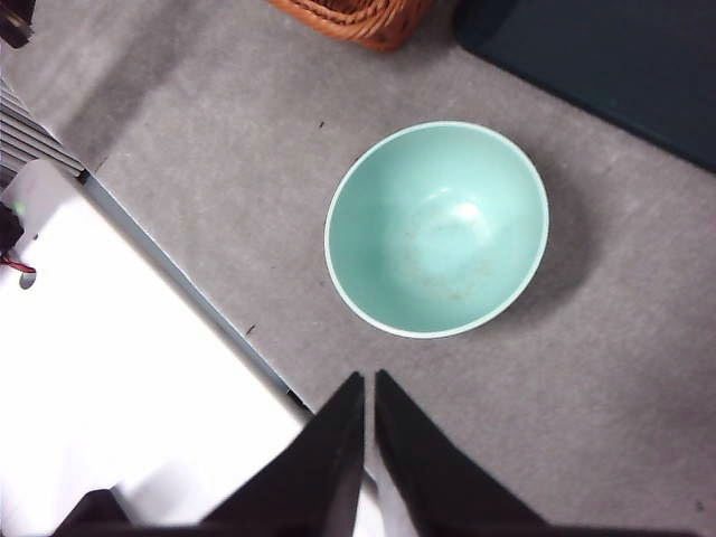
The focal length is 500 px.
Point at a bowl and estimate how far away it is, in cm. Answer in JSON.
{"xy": [436, 229], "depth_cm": 31.9}
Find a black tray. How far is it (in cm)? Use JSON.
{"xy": [627, 67], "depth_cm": 30.3}
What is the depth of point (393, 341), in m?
0.314
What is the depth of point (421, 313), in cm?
29.2
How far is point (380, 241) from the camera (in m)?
0.320
